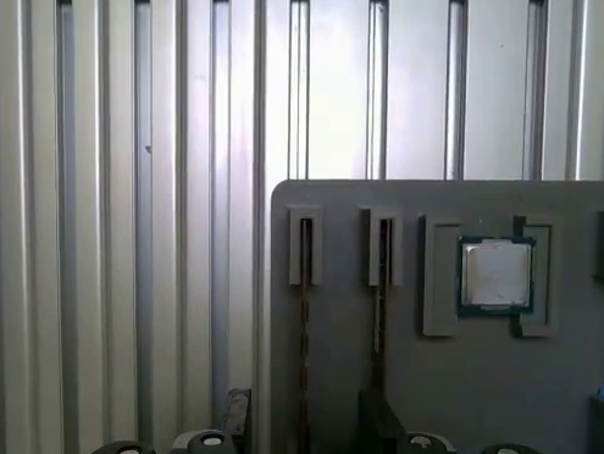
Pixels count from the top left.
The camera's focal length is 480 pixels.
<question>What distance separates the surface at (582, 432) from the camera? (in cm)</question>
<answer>I'd estimate 24.3 centimeters.</answer>
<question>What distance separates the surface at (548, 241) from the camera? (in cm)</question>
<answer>I'd estimate 23.4 centimeters.</answer>
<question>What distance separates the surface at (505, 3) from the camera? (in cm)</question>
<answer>I'd estimate 25.0 centimeters.</answer>
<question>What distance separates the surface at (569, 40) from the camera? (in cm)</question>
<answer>I'd estimate 25.0 centimeters.</answer>
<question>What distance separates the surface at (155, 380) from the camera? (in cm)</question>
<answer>I'd estimate 24.3 centimeters.</answer>
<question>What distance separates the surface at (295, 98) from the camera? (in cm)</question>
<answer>I'd estimate 24.6 centimeters.</answer>
